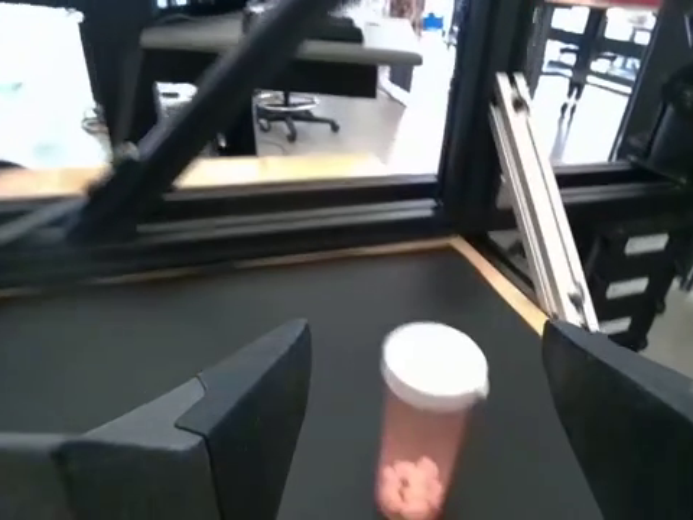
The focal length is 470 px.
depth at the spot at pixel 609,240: 34.8 cm
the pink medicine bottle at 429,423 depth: 11.7 cm
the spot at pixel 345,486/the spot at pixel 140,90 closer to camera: the spot at pixel 345,486
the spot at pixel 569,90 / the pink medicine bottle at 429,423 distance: 372.9 cm
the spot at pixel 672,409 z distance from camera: 6.1 cm
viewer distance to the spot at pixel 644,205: 35.6 cm
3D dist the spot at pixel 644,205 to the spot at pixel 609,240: 4.5 cm
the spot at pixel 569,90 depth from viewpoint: 324.6 cm
